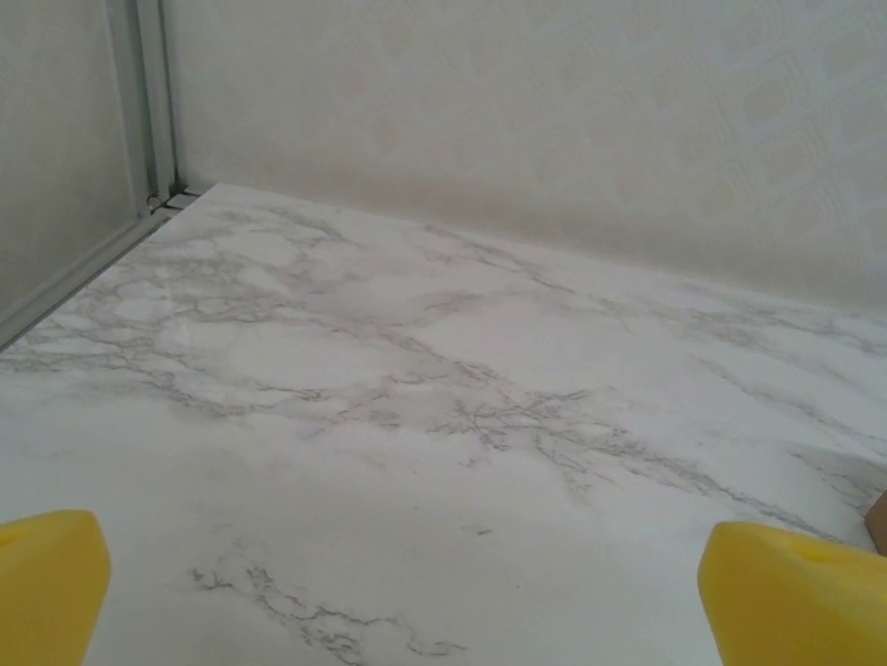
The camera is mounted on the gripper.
[INFO] the box at pixel 880,525 side-to-side offset: 210 millimetres to the right
